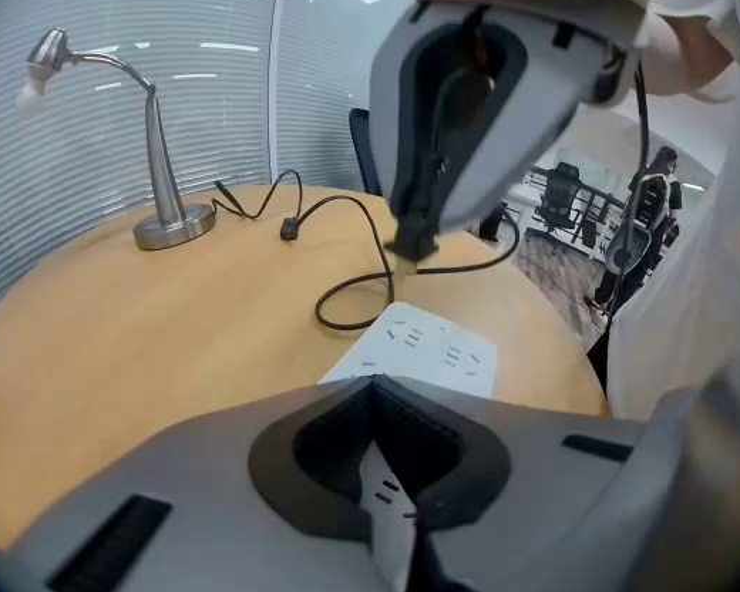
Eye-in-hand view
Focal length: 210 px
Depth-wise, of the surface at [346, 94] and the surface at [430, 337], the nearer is the surface at [430, 337].
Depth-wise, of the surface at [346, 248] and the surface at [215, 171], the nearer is the surface at [346, 248].
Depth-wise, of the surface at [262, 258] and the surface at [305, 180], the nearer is the surface at [262, 258].
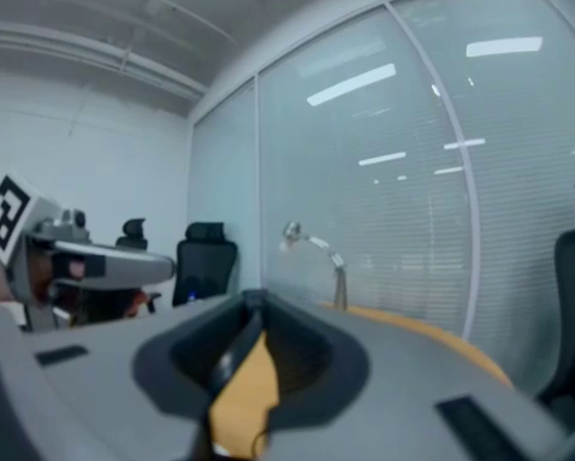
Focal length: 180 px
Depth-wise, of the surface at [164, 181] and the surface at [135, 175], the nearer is the surface at [135, 175].
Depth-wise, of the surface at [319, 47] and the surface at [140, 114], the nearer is the surface at [319, 47].
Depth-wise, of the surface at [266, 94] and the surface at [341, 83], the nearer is the surface at [341, 83].
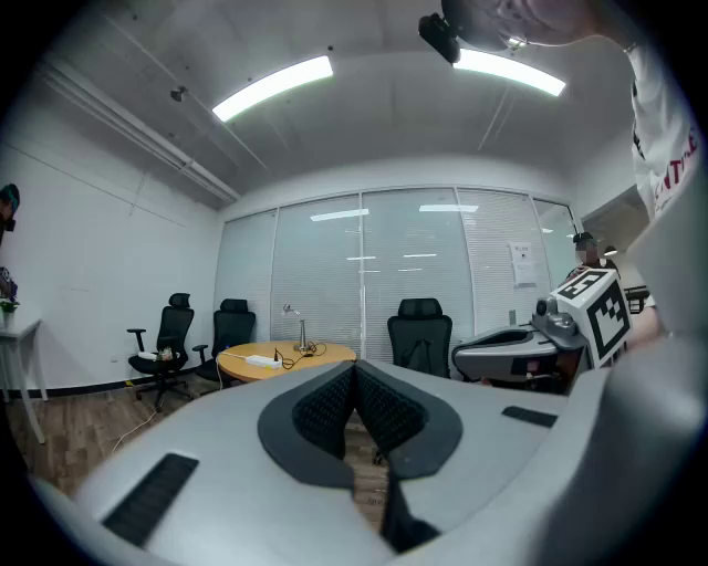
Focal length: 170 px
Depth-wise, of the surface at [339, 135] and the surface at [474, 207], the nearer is the surface at [474, 207].
